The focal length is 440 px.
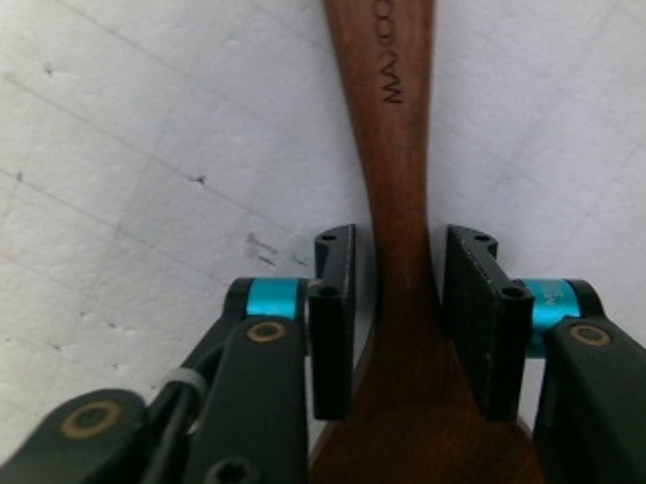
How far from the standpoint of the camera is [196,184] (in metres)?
0.10

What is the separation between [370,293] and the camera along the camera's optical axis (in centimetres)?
9.7

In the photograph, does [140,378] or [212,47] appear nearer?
[212,47]

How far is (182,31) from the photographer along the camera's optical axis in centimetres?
9.4

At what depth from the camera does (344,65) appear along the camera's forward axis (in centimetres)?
8.2

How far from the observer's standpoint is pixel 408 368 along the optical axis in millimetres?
96

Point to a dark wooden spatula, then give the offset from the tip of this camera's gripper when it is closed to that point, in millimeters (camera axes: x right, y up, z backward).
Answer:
(390,99), offset (-7, 34, 32)

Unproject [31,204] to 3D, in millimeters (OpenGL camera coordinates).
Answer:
(-67, 9, -106)

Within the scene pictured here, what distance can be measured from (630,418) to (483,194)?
0.06 metres

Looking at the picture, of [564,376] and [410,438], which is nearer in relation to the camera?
[564,376]

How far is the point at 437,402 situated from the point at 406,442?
0.041 feet

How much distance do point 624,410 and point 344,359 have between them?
0.128 feet

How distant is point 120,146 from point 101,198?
0.043ft

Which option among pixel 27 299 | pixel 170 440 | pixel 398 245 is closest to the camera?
pixel 170 440

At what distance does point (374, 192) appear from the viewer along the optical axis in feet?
0.28

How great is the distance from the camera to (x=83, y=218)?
0.11 m

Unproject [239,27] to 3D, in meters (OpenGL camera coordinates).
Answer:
(-0.017, 0.045, -0.093)

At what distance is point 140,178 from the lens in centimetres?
10.3
